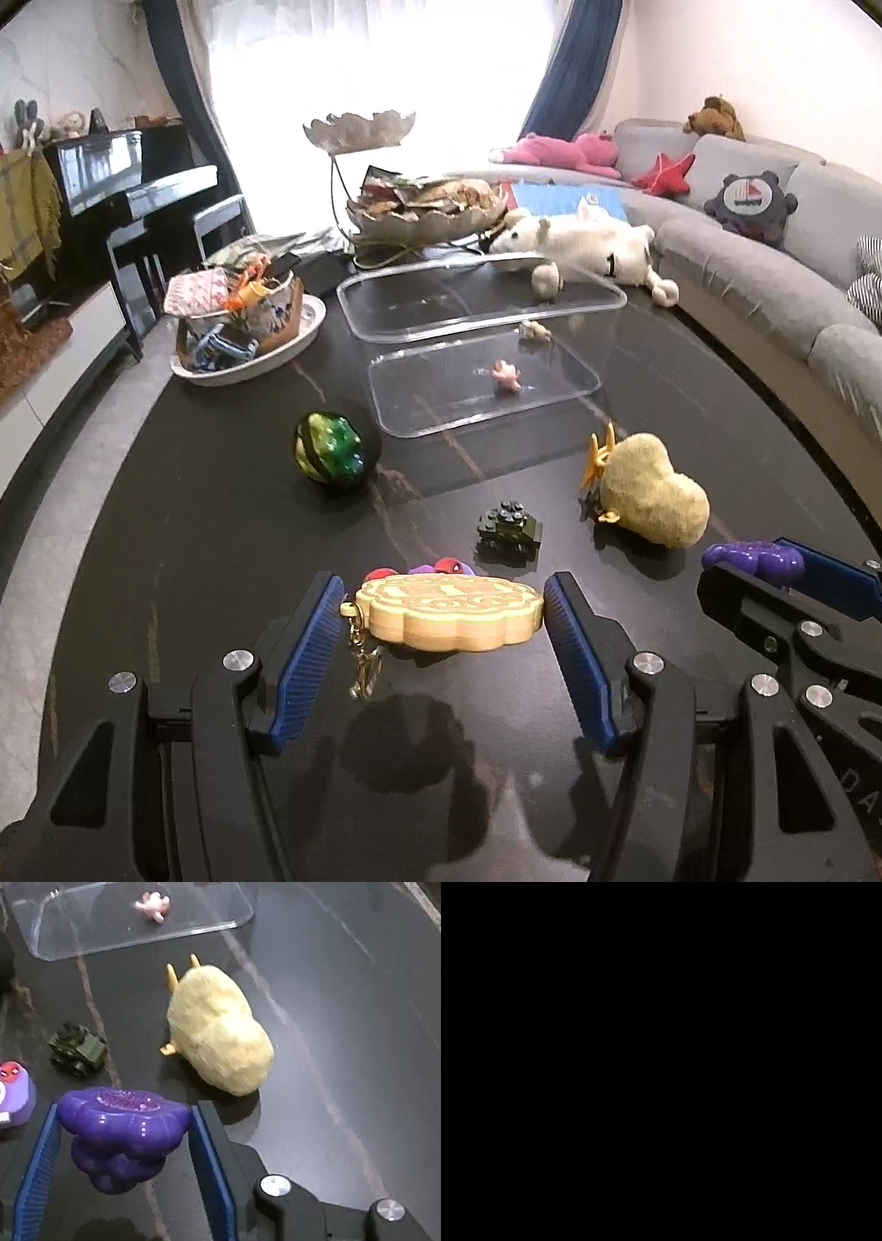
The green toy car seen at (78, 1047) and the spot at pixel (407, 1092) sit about 22.1 centimetres from each other.
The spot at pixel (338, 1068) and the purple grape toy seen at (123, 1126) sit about 18.9 centimetres from each other.
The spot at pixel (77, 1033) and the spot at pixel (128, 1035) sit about 4.5 centimetres from each other.
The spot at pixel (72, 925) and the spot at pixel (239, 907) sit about 15.0 centimetres from each other.
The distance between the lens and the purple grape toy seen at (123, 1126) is 10.3 centimetres.
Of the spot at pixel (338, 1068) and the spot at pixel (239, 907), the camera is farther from the spot at pixel (239, 907).
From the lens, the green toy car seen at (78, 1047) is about 24.1 centimetres away.
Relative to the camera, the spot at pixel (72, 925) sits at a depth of 30.3 centimetres.
